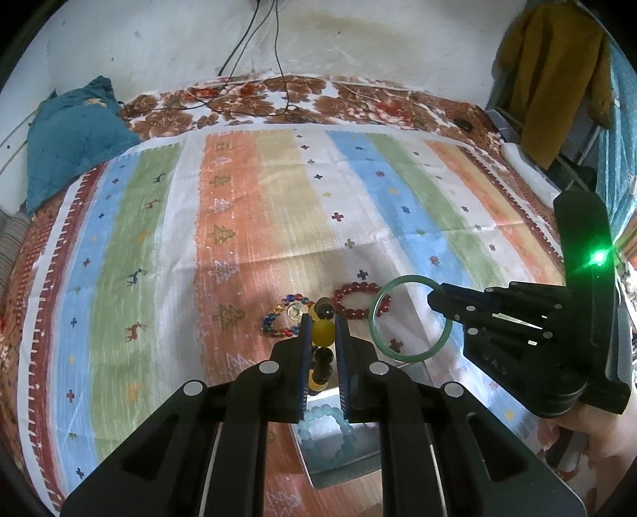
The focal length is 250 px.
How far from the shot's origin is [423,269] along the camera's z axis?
0.37 m

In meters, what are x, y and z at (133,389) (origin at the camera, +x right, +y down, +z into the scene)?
(-0.225, 0.151, 0.195)

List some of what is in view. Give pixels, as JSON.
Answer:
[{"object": "pale blue bead bracelet", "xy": [327, 430]}]

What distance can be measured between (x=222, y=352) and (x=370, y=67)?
107.8cm

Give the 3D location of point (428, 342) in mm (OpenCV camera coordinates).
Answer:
(141, 107, 295)

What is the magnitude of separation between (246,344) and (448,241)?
387 millimetres

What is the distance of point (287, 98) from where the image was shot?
66.9 cm

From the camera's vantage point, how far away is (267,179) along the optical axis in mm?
439

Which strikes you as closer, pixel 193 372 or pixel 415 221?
pixel 193 372

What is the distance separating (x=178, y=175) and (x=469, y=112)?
119.3 centimetres

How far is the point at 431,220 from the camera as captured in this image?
1.467 ft

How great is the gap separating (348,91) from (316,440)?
0.98 m

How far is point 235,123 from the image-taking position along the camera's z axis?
56.3 cm

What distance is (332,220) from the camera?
1.319ft

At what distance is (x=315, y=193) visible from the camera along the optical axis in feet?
1.43

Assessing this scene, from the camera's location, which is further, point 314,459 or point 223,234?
point 223,234

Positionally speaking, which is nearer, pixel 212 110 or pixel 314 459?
pixel 314 459

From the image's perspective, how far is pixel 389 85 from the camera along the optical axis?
0.82 metres
